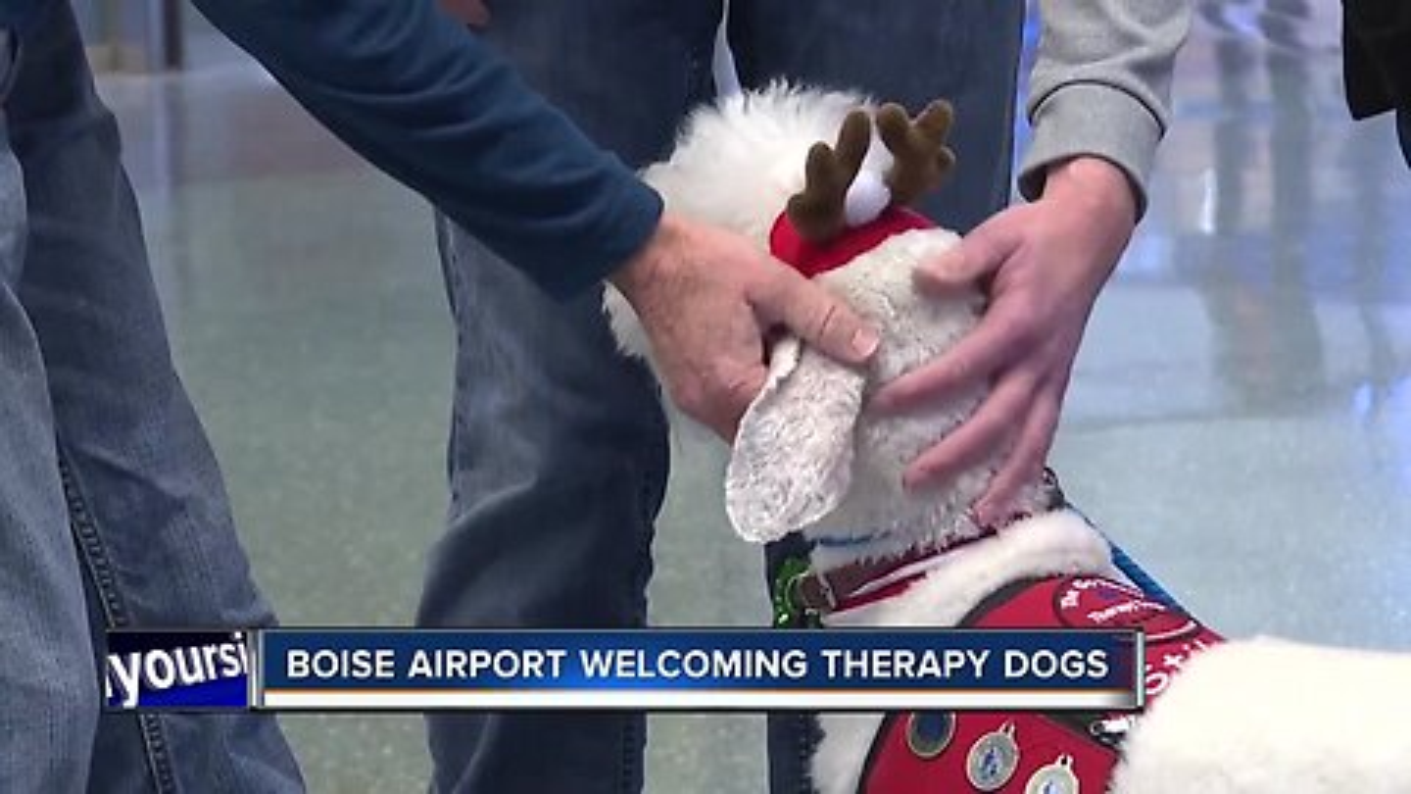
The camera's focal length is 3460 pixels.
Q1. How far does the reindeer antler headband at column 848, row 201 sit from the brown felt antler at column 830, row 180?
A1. 0.03 m

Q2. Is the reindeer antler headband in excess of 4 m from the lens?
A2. no

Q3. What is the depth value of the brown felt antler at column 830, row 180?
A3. 1.69 m

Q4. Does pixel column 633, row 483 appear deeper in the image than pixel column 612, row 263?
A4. yes

